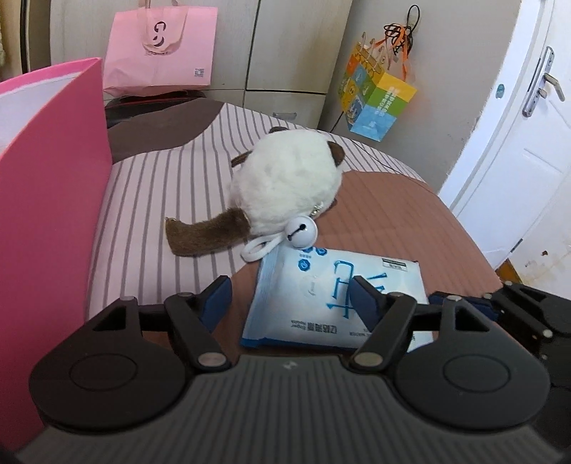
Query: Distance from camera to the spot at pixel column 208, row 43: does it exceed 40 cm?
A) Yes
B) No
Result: A) Yes
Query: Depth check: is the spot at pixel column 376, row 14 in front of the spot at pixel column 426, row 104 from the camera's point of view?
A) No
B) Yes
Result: A) No
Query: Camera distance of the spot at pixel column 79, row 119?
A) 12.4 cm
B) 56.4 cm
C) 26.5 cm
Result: A) 12.4 cm
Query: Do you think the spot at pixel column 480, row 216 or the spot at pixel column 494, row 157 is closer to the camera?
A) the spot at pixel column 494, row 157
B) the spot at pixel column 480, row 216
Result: A) the spot at pixel column 494, row 157
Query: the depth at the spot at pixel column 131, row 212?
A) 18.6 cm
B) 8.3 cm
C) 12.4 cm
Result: A) 18.6 cm
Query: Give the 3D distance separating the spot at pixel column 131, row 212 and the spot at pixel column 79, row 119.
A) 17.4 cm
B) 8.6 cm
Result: B) 8.6 cm
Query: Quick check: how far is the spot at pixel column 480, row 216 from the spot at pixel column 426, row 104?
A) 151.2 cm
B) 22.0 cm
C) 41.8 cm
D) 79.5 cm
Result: C) 41.8 cm
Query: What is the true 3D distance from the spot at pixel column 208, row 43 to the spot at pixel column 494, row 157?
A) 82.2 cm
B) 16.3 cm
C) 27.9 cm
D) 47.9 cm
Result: A) 82.2 cm
